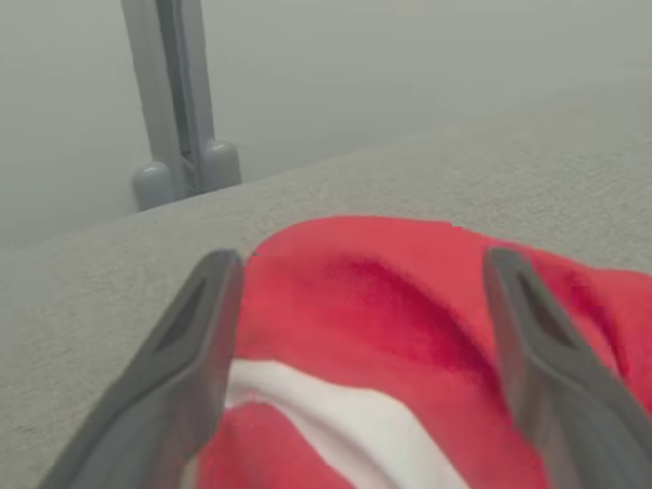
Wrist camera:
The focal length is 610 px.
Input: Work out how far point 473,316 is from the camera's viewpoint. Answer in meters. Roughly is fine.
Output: 0.15 m from the camera.
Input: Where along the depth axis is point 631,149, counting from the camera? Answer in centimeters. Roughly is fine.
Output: Approximately 40 cm.
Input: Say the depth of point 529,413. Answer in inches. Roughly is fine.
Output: Looks like 3 in.
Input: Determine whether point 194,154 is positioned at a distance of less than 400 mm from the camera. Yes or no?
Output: no
